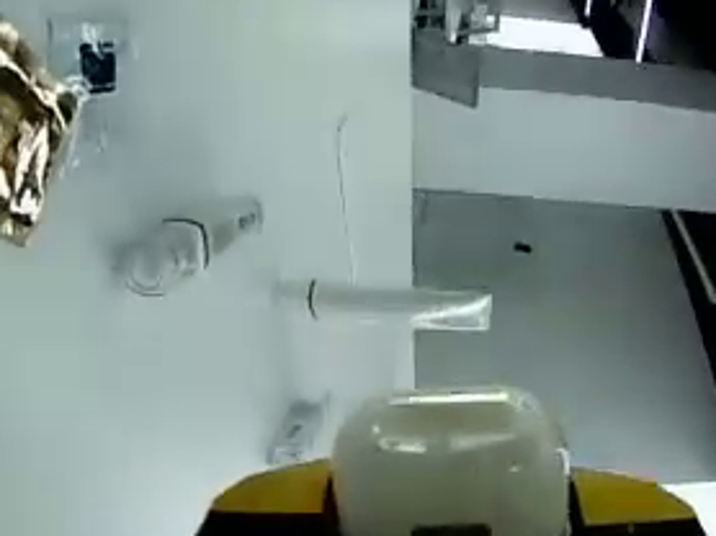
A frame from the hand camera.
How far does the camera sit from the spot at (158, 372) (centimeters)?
From where the picture was taken, the spot at (158, 372) is about 29.7 centimeters away.
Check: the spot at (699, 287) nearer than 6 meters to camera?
yes
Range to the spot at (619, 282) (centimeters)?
The spot at (619, 282) is at a depth of 356.7 centimeters.
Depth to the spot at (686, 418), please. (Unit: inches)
The spot at (686, 418) is at a depth of 109.7 inches.
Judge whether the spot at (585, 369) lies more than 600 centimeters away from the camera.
no
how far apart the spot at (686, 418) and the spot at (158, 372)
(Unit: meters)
The Euclidean distance from the spot at (686, 418) to the spot at (158, 372) measures 3.361 meters.
